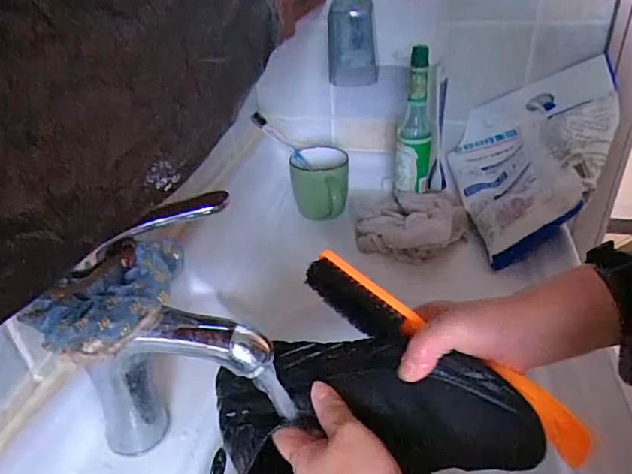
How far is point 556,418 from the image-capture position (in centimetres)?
32.9

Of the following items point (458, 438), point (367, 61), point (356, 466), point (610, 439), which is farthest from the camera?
point (367, 61)

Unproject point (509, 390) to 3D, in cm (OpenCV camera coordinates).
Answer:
(12.9, 10.3, 32.4)

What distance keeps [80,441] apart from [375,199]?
50.4 centimetres

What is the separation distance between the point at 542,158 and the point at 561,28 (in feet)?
0.665

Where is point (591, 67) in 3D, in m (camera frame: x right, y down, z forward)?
(0.394, -0.243, 0.695)

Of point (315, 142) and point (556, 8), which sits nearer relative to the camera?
point (556, 8)

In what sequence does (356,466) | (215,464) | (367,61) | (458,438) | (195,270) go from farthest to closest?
(367,61)
(195,270)
(215,464)
(458,438)
(356,466)

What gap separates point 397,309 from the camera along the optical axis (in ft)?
1.196

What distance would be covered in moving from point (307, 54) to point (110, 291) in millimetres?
566

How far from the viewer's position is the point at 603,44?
0.684 m

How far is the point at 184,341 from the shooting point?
12.89 inches

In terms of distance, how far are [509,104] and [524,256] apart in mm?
270

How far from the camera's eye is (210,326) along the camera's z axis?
0.333 meters

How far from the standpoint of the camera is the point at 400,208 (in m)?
0.687

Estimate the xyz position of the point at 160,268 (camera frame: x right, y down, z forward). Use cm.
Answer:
(-9.8, 2.0, 31.4)

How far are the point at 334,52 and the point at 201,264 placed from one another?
33.1cm

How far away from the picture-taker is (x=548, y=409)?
0.331 metres

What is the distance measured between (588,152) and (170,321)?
22.08 inches

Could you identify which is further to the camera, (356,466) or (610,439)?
(610,439)

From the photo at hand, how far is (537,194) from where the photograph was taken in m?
0.600

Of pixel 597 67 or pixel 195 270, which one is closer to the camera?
pixel 195 270

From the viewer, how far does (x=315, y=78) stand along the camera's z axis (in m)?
0.795
